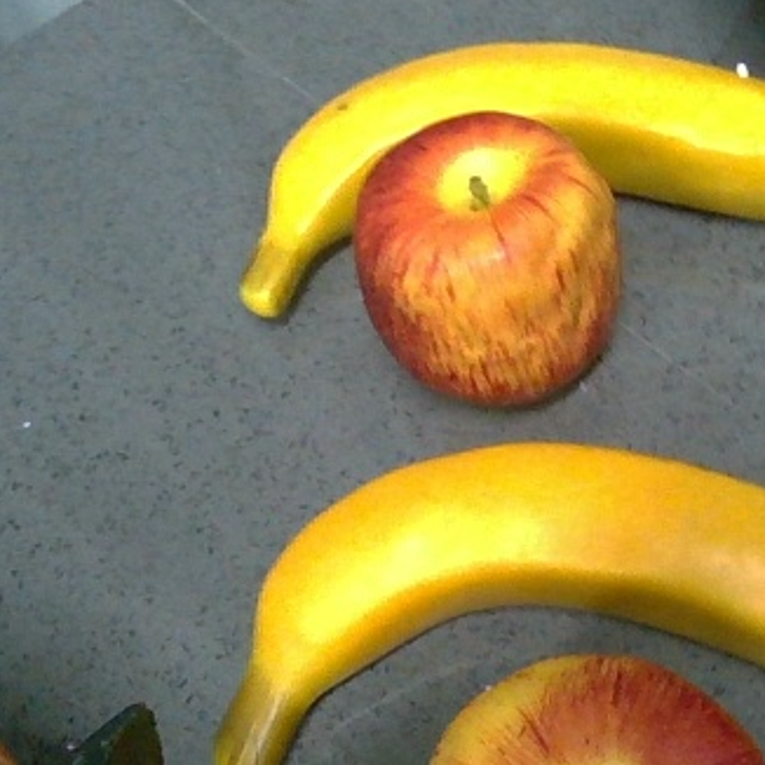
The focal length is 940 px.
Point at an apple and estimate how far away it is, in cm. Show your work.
Pixel: (486, 240)
Endpoints: (488, 111), (488, 404)
Span in pixels = 404 − 111 = 293 px
Physical span ≈ 7.5 cm
Distance = focal length × physical span ÷ span in pixels = 940 × 7.5 ÷ 293 = 24.1 cm
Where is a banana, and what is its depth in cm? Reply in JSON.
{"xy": [695, 552], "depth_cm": 20.5}
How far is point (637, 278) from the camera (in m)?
0.288
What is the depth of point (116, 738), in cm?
9.0
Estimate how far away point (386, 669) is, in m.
0.240
